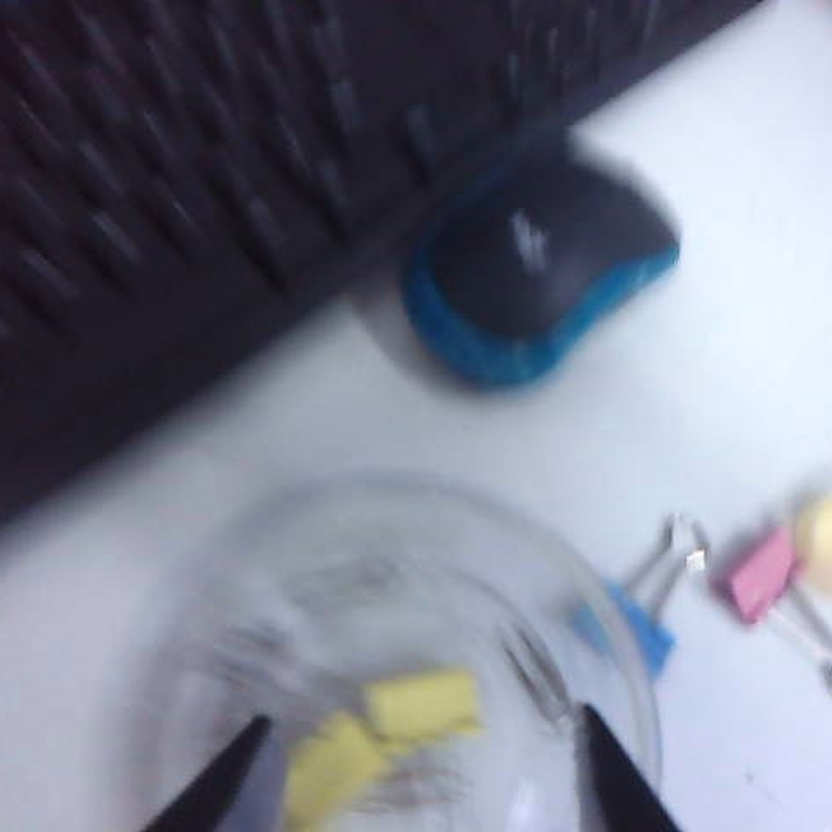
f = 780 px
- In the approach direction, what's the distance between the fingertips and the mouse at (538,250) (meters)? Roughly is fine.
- Roughly 0.15 m.
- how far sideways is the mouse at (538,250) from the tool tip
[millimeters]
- Approximately 17 mm right.
